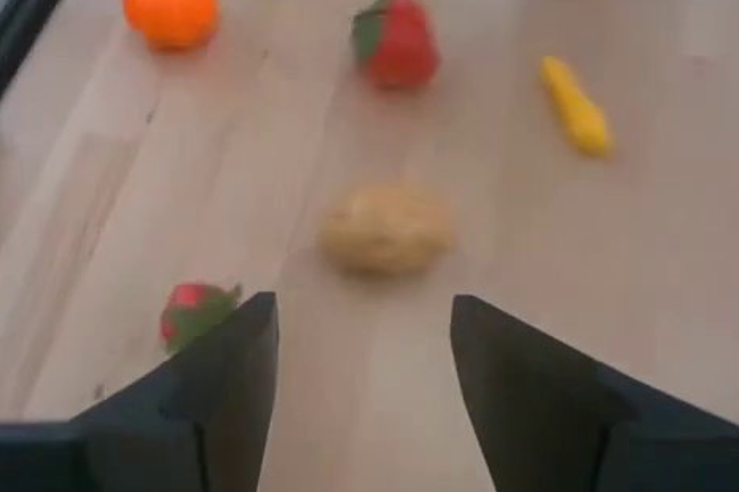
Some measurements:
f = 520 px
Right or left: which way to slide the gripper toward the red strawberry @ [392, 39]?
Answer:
right
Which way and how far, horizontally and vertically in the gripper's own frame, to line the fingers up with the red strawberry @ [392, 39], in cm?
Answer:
right: 2.5 cm / up: 5.8 cm
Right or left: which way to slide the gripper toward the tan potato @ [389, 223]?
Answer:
right
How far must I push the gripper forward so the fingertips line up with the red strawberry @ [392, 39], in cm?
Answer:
18.4 cm
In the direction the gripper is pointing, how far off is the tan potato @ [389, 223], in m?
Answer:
0.109 m
